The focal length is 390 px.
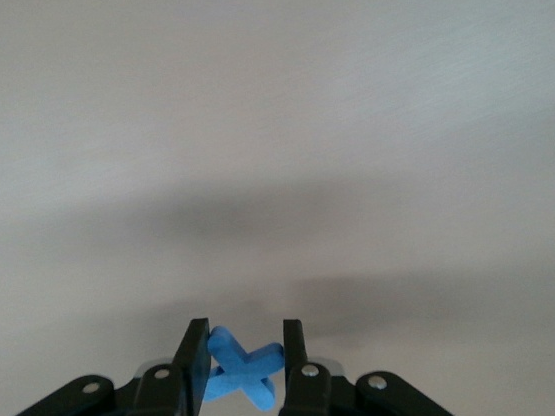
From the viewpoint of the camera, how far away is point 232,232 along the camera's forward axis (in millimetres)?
203

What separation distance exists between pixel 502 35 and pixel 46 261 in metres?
0.264

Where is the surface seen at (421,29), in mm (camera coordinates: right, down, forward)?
(67, -83, 177)

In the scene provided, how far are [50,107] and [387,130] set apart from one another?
18.0 cm

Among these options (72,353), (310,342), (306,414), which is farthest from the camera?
(72,353)

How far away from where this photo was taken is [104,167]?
0.209 metres

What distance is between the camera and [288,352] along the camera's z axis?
0.434 feet

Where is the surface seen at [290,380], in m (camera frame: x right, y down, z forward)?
(0.004, 0.050, 0.114)

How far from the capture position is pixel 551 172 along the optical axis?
17.7cm

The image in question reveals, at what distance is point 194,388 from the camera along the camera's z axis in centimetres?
12.8

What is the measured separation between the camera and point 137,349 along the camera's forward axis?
0.726ft

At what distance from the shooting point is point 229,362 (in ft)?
0.485

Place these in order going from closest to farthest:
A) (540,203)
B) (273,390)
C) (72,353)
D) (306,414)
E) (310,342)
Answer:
(306,414)
(273,390)
(540,203)
(310,342)
(72,353)

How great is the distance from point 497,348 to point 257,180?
0.144m

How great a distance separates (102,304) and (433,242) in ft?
0.600

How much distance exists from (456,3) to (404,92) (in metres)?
0.045

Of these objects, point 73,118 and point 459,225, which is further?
point 73,118

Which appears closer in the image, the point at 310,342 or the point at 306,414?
the point at 306,414

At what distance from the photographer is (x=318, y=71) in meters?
0.186

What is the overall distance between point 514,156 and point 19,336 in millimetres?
290

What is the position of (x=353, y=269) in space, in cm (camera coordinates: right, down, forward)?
(3.8, 3.1, 19.7)

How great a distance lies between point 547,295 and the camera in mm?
185

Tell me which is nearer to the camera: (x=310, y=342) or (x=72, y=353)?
(x=310, y=342)
